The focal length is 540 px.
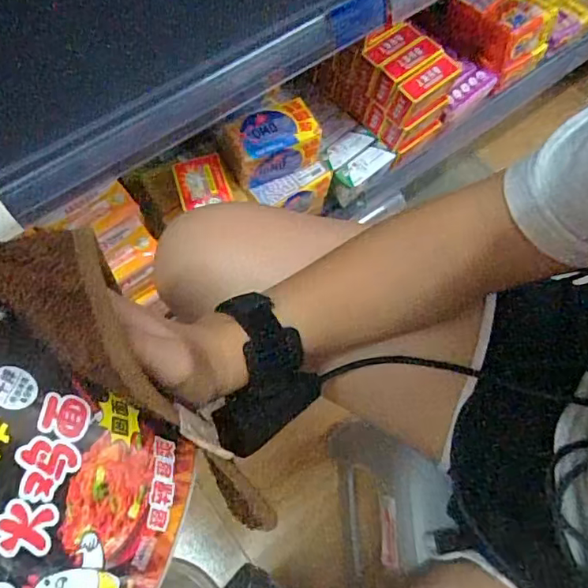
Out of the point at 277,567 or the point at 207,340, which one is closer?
the point at 207,340

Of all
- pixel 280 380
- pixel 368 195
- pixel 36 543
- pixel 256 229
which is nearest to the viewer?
pixel 36 543

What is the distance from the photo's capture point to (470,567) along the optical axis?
0.42 metres

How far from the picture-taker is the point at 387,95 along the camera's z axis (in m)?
0.75

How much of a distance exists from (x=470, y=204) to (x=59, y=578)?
1.028ft

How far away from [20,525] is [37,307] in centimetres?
8.5

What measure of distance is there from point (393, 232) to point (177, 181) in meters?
0.36

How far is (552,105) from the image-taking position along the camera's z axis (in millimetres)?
1134

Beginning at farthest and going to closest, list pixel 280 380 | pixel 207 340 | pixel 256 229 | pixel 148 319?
pixel 256 229, pixel 280 380, pixel 207 340, pixel 148 319

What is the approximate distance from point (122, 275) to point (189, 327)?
353 millimetres

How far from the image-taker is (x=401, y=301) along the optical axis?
0.37 meters

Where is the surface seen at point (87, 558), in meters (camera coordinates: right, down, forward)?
(-0.075, 0.094, 0.200)

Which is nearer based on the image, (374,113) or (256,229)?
(256,229)

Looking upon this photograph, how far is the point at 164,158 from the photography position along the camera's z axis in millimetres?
669

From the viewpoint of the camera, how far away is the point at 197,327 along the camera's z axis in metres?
0.31

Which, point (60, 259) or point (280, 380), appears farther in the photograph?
point (280, 380)

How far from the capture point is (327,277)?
0.35 meters

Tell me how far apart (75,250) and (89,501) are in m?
0.11

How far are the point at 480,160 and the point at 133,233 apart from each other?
2.475ft

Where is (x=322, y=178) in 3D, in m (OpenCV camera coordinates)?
(0.035, -0.155, 0.712)

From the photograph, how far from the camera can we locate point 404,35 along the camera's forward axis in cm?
73.8

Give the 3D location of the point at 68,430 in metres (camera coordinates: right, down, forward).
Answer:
(-0.087, 0.051, 0.208)

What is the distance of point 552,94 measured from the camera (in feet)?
3.63
